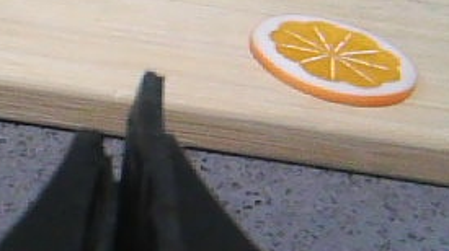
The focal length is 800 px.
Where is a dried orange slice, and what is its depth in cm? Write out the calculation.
Location: (328, 59)
Endpoints: (252, 33), (413, 87)
Apparent size = sqrt((413 - 252)^2 + (87 - 33)^2) = 170 px
Real size: about 5.8 cm
Depth = focal length * real size / apparent size = 800 * 5.8 / 170 = 27.3 cm
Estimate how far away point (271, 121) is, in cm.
25.3
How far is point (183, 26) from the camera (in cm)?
29.9
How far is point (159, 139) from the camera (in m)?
0.109
